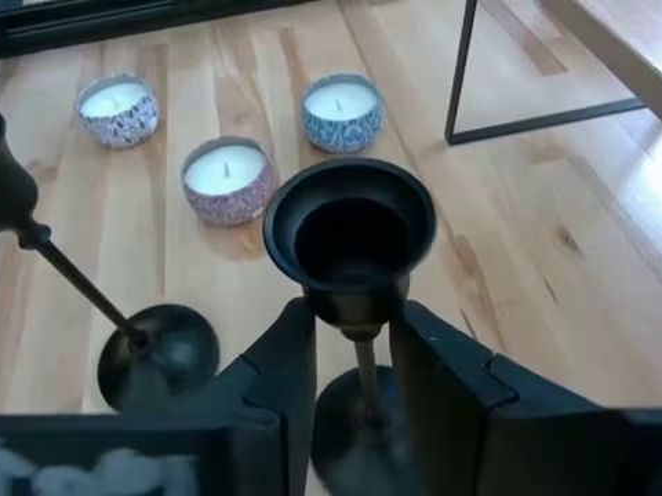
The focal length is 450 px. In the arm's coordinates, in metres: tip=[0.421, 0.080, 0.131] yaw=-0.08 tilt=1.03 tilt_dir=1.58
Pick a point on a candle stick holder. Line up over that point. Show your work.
Candle stick holder: at (349, 240)
Spot straight below the gripper: (379, 452)
Gap right in the image ≈ -0.002 m
Gap up in the image ≈ 0.011 m
Image right, in the arm's axes = (cos(yaw), sin(yaw)) = (cos(-0.08), sin(-0.08)) = (0.997, -0.080)
Image up, in the arm's axes = (-sin(yaw), cos(yaw)) = (0.080, 0.997)
Move = gap right × image right + gap up × image up = -0.002 × (0.997, -0.080) + 0.011 × (0.080, 0.997) = (-0.001, 0.011) m
New position = tip + move = (0.421, 0.080) + (-0.001, 0.011) = (0.420, 0.091) m
Length of the move = √((-0.001)² + 0.011²) = 0.011 m
Lined up before moving (within 0.02 m)? 0.011 < 0.02, so yes
